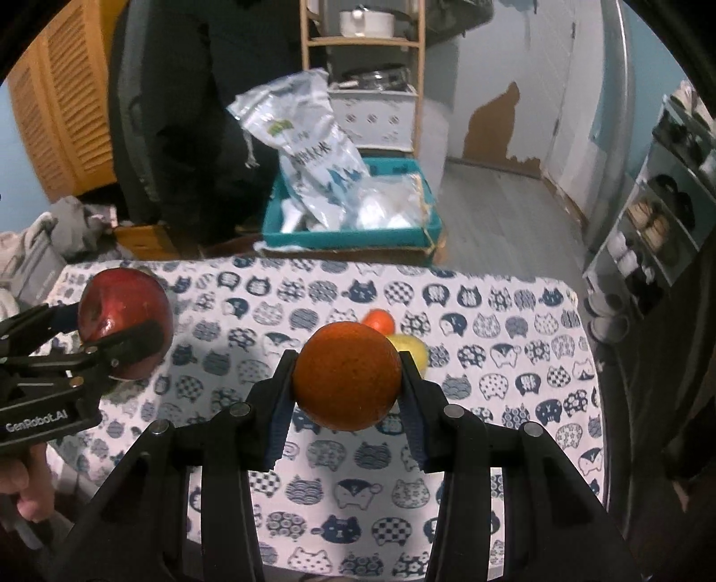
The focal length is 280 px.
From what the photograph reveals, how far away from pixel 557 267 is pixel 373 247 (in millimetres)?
919

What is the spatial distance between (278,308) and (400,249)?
0.274m

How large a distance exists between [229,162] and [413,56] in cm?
69.2

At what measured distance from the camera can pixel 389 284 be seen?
0.387 meters

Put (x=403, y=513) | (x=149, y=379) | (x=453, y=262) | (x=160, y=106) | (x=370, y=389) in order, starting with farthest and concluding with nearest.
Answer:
(x=453, y=262), (x=160, y=106), (x=149, y=379), (x=403, y=513), (x=370, y=389)

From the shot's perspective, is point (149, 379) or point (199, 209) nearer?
point (149, 379)

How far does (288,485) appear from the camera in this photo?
23.9 cm

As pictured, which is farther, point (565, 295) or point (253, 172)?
point (253, 172)

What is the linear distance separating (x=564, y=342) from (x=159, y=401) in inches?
22.44

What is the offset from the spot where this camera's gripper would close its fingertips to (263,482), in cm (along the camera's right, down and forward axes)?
(-9.2, 17.4, 11.0)

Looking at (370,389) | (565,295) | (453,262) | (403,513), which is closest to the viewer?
(370,389)

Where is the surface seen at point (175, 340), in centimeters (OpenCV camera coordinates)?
(-24.4, 7.2, 33.6)

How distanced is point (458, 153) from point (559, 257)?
0.845 meters

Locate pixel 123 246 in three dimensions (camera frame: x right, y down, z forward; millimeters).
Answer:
(-905, -174, 844)

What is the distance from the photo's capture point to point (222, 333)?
0.346m

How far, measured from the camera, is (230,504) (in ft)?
0.135

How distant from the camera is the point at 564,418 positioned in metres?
0.245

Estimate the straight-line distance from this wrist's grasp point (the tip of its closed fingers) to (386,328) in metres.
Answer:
0.203

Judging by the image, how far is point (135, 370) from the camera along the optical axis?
11.8 centimetres

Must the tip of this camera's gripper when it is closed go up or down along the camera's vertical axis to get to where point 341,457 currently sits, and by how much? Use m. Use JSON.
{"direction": "down", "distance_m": 0.148}

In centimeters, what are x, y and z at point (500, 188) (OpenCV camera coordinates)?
(84.6, -55.5, 126.9)

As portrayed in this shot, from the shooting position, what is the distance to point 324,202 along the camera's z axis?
21.89 inches

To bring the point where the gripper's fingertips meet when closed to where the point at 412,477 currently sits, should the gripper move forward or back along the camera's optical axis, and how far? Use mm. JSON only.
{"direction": "forward", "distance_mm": 113}

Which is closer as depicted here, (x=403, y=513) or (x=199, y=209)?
(x=403, y=513)

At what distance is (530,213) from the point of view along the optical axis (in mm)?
1138

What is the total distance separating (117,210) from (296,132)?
901 millimetres

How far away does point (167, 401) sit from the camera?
0.911 feet
